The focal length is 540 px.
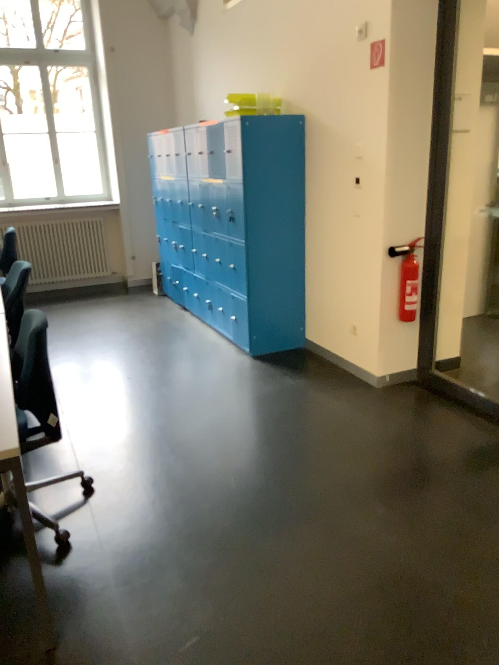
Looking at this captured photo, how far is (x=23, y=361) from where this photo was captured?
2.40 metres

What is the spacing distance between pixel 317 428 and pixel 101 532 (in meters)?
1.34

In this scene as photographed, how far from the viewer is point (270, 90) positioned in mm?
4262

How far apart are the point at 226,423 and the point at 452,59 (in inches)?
99.9

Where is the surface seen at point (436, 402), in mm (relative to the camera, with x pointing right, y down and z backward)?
(1165, 480, -3371)

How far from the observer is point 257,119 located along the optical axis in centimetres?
384

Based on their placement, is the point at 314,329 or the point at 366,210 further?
the point at 314,329

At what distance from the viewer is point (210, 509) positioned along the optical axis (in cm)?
242

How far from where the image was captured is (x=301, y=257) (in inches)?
167

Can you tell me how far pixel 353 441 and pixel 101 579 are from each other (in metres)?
1.48

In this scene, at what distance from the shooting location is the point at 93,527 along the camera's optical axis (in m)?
2.31

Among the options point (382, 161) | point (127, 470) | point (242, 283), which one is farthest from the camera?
point (242, 283)

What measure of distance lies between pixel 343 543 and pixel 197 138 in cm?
358

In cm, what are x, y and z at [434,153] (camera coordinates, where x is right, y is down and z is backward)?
(113, -105, -331)

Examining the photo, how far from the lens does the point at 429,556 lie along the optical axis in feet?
6.83

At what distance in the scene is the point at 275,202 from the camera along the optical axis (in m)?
4.02

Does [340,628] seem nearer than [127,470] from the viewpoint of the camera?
Yes

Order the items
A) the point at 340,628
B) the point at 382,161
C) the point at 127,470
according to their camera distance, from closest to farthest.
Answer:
the point at 340,628, the point at 127,470, the point at 382,161

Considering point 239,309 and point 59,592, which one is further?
point 239,309

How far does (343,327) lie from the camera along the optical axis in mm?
3891

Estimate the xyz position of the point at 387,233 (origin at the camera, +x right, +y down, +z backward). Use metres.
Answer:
(0.86, -0.57, -3.37)

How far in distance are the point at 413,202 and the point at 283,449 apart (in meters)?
1.72

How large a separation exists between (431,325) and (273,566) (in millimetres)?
2187
